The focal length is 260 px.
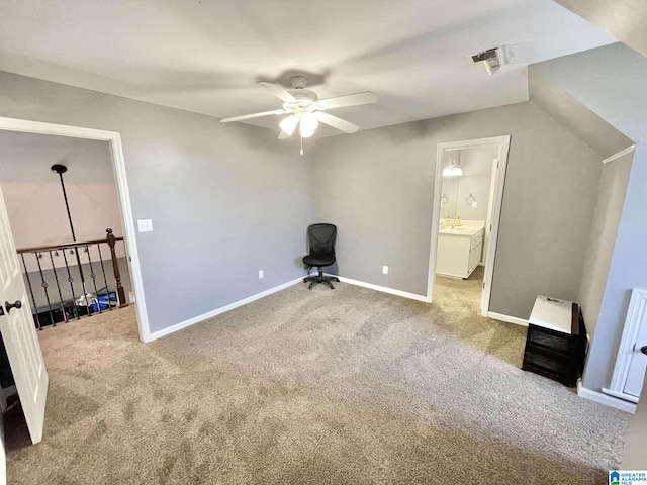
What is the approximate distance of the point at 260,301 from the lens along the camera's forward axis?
3.67 m

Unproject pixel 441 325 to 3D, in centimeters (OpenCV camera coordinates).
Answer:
(132, 94, 296)

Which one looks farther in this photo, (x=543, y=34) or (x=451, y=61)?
(x=451, y=61)

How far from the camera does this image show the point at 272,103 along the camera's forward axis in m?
2.57

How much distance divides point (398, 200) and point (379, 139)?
883 millimetres

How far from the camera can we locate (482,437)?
1.62 metres

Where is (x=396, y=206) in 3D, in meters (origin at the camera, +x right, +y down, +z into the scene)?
(1.02, -0.50, 3.66)

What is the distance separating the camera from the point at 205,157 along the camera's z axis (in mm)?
2994

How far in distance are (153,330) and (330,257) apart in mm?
2421

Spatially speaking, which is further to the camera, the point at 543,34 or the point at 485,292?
the point at 485,292

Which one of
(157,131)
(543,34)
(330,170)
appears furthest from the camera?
(330,170)

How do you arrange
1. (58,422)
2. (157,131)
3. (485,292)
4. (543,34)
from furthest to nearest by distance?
1. (485,292)
2. (157,131)
3. (58,422)
4. (543,34)

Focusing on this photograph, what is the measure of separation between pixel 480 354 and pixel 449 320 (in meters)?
0.63

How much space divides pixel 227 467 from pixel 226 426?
0.90ft

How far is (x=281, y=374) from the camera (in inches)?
86.6

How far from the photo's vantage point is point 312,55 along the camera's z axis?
1.69m

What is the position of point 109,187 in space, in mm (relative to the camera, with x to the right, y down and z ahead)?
(-3811, -982, 4691)

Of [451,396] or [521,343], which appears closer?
[451,396]

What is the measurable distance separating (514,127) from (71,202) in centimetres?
645

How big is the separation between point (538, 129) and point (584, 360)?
2.09 meters

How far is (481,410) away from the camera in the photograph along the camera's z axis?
5.97ft

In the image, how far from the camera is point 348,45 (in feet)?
5.19

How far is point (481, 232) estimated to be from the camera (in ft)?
15.7
